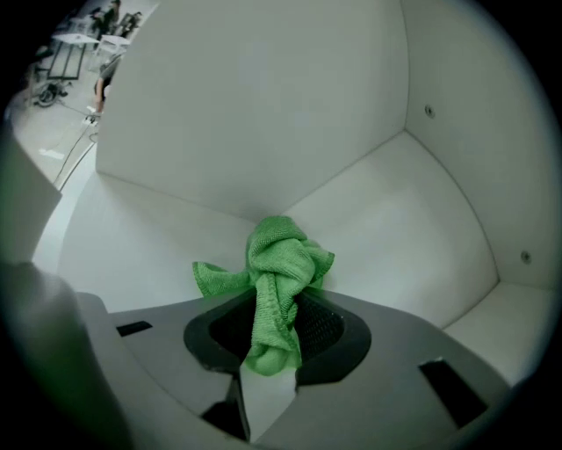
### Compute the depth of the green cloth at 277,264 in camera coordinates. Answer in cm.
~9 centimeters

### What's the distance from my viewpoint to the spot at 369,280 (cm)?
~14 centimeters

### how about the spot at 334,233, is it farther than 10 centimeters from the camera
Yes

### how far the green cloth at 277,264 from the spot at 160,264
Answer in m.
~0.09 meters

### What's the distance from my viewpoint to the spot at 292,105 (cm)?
~9 centimeters

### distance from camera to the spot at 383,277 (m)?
~0.13 meters

